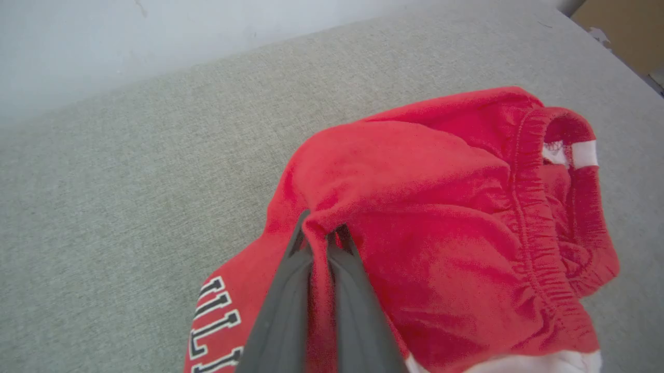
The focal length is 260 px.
- Can you tell me which is farther away, the spot at pixel 114,103 or the spot at pixel 105,197?
Options: the spot at pixel 114,103 | the spot at pixel 105,197
- the spot at pixel 114,103
- Quick one: depth of the spot at pixel 385,58?
Options: 5 inches | 9 inches
- 9 inches
- Can you see whether the spot at pixel 167,133 or the spot at pixel 404,30 is farther from the camera?
Options: the spot at pixel 404,30 | the spot at pixel 167,133
- the spot at pixel 404,30
- Checking: how far is the spot at pixel 472,43 from my camera right now?
Options: 6 inches | 10 inches
- 10 inches
- How far into the scene is the spot at pixel 78,50, counting from the camera?
Options: 25 inches | 10 inches | 16 inches
- 10 inches
- How distant is the spot at pixel 404,30 from the spot at pixel 167,133?
Options: 9 inches | 19 inches
- 9 inches
